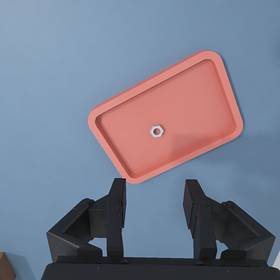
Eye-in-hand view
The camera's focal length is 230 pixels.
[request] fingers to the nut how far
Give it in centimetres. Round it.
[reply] 10
